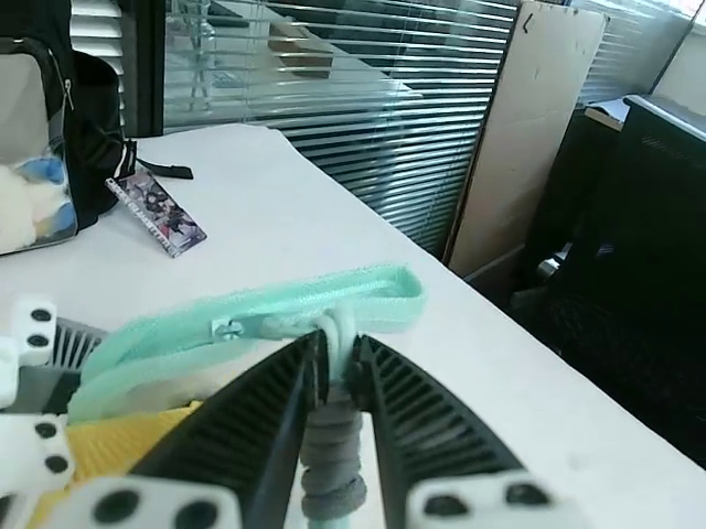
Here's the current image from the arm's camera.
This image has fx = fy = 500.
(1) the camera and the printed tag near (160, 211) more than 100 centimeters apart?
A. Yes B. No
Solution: B
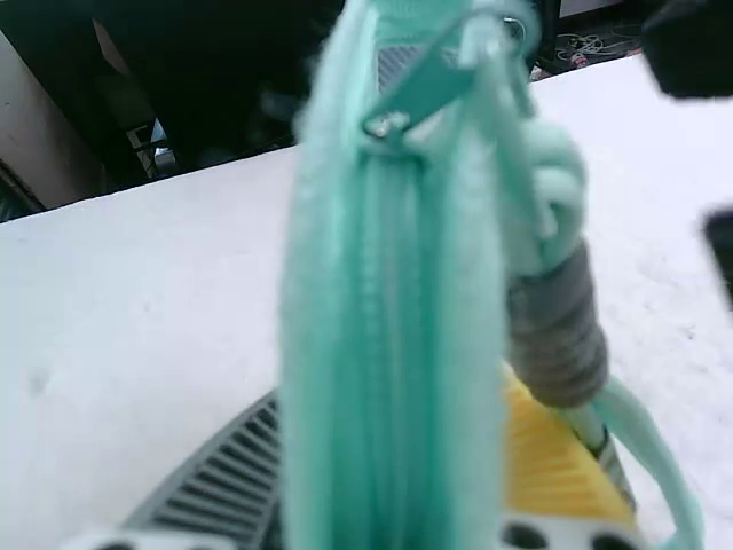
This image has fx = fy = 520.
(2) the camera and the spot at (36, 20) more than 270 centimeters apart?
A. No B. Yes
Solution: A
